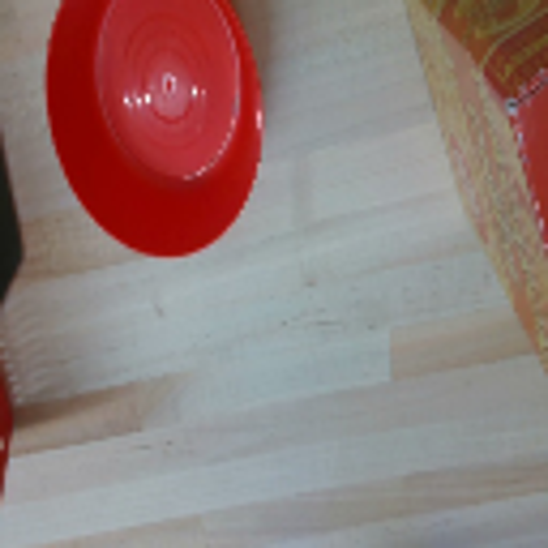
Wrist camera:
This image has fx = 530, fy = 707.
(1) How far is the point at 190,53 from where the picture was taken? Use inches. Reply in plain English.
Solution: The point at 190,53 appears at a camera distance of 12.7 in.
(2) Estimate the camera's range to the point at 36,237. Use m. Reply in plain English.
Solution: The point at 36,237 sits 0.368 m from the camera.
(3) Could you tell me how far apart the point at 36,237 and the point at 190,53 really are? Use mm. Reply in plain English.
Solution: As the crow flies, the point at 36,237 to the point at 190,53 is 146 mm.
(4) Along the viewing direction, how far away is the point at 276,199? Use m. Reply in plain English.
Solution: The point at 276,199 has a depth from the camera of 0.357 m.
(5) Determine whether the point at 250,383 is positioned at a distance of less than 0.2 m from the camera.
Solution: Nope.
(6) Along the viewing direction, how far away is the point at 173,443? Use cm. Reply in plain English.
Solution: The point at 173,443 sits 43.3 cm from the camera.
